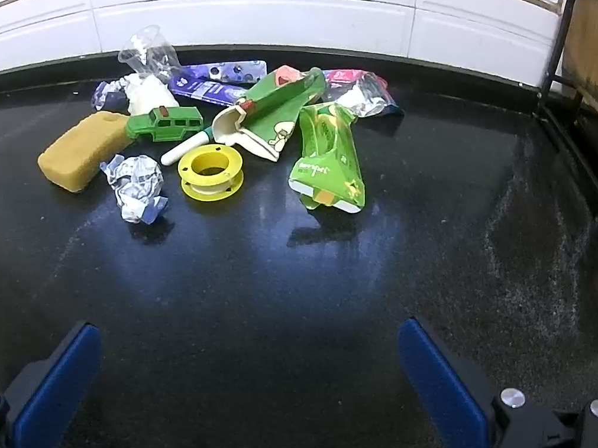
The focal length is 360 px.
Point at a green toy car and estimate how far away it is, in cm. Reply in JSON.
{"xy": [167, 124], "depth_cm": 34.4}
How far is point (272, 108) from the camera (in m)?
0.354
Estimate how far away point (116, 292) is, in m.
0.250
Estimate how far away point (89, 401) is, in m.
0.194
